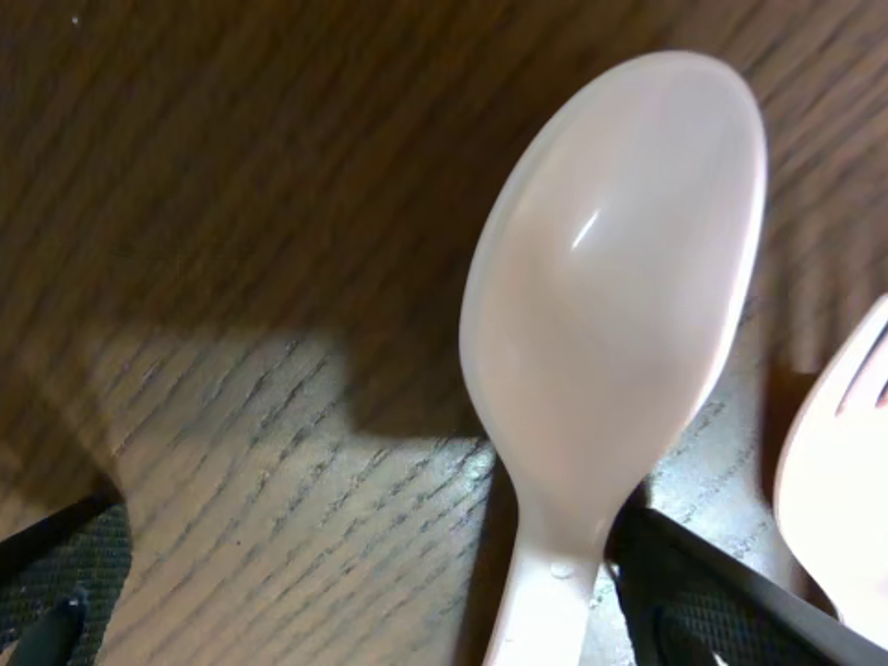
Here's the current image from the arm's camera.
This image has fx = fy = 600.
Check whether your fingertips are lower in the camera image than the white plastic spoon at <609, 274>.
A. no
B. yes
B
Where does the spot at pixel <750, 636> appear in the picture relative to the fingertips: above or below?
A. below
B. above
A
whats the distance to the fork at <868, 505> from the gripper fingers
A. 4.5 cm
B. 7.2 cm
B
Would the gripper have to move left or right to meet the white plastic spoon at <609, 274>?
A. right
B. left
A
